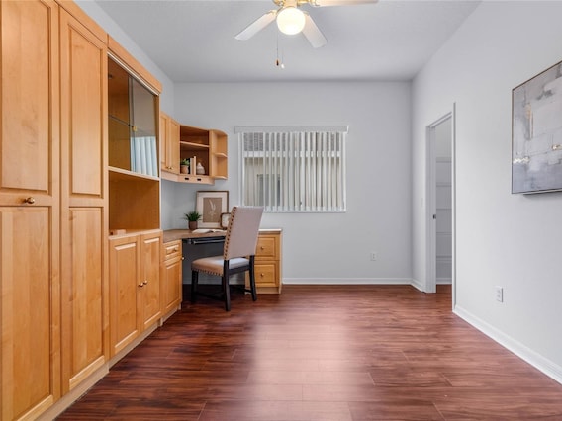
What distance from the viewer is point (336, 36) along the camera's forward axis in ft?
10.5

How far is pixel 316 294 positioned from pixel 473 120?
243 centimetres

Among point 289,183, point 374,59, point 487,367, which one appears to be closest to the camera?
point 487,367

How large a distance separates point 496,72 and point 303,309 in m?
2.65

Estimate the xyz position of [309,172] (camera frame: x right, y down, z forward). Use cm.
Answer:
(38, -52, 443)

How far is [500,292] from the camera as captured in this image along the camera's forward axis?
2.44 metres

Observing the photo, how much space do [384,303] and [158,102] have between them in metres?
2.97

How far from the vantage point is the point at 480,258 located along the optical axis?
272 cm

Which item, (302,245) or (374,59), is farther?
(302,245)

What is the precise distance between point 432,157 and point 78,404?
393 centimetres

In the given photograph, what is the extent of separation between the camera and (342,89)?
4400mm

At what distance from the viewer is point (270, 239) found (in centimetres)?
395

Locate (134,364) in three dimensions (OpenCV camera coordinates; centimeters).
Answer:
(-96, 101, 220)

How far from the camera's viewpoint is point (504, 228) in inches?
93.7

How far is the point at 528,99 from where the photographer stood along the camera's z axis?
2.07m

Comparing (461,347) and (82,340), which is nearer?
(82,340)

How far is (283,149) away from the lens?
174 inches

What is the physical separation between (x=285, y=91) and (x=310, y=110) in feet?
1.37

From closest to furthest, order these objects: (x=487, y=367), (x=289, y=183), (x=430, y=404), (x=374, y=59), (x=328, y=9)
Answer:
(x=430, y=404) → (x=487, y=367) → (x=328, y=9) → (x=374, y=59) → (x=289, y=183)

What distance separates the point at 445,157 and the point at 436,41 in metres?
1.54

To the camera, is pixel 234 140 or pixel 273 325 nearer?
pixel 273 325

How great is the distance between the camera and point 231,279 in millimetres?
4271

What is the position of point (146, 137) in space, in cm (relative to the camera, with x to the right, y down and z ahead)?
(-109, -59, 273)
